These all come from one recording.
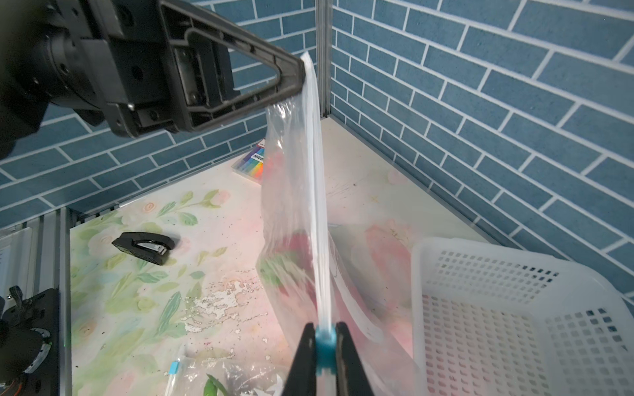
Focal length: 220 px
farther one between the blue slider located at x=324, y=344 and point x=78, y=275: Point x=78, y=275
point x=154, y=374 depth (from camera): 12.9in
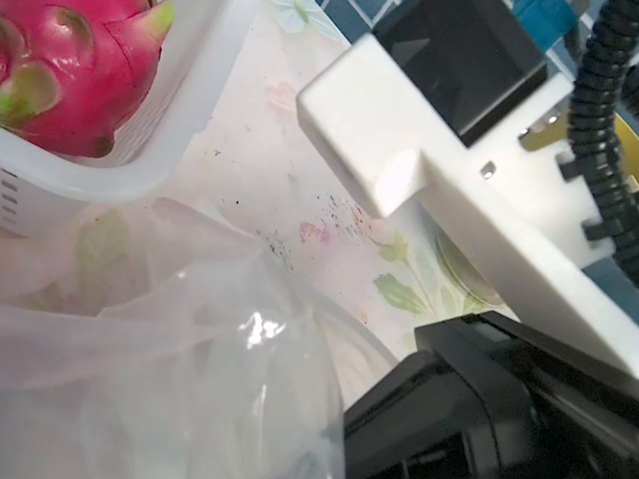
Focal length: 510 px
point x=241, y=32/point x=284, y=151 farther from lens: Point x=284, y=151
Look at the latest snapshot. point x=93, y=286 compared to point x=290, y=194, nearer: Point x=93, y=286
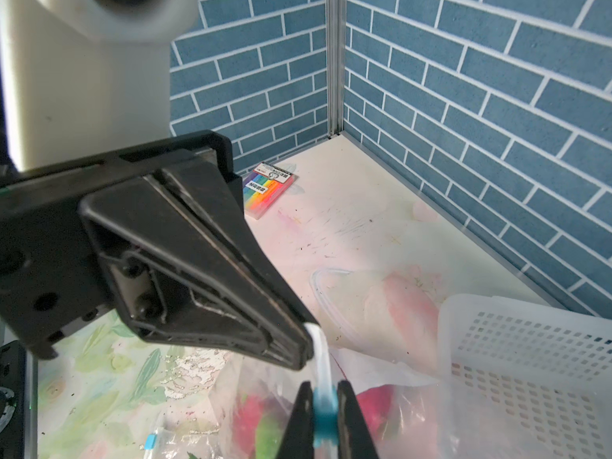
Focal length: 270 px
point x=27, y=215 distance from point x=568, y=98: 18.9in
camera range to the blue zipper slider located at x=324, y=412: 3.1in
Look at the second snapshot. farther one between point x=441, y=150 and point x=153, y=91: Point x=153, y=91
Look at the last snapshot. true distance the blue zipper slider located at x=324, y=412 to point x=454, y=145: 20.3in
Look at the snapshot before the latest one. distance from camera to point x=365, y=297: 15.0in
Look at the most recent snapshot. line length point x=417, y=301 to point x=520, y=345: 5.5in
